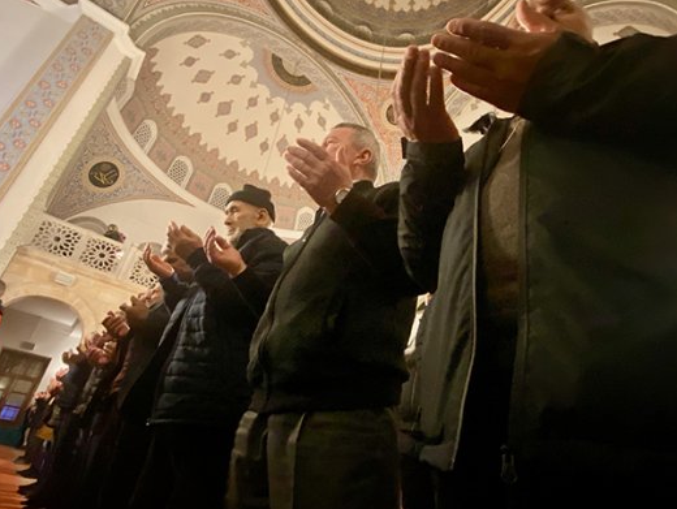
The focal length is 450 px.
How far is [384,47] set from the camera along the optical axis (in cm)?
991

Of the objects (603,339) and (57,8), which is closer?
(603,339)

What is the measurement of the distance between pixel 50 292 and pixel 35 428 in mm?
2896

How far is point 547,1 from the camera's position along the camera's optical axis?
3.32 ft

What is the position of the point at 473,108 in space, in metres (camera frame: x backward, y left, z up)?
(-8.44, -2.57, 2.76)

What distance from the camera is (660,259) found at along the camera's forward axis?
1.69 feet

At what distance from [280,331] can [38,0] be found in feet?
27.1

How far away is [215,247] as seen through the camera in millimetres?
1696

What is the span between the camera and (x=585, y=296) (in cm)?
53

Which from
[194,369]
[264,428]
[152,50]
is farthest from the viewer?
[152,50]

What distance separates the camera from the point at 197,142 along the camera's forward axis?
12003 mm

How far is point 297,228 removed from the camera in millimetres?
13194

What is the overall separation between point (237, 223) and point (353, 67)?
8643mm

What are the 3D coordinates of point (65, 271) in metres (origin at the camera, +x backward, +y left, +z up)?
(-9.88, 5.89, -0.37)

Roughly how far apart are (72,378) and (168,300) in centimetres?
379

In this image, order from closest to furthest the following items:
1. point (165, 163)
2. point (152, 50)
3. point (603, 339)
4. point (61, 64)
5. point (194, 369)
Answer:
point (603, 339) < point (194, 369) < point (61, 64) < point (152, 50) < point (165, 163)

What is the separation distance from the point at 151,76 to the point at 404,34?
5.78 m

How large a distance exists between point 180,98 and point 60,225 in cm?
406

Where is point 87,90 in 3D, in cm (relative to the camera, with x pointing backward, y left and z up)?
(-693, 378, 248)

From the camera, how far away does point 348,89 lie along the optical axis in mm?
10192

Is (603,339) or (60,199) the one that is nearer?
(603,339)

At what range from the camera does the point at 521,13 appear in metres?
1.00

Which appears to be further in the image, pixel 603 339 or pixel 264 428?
pixel 264 428
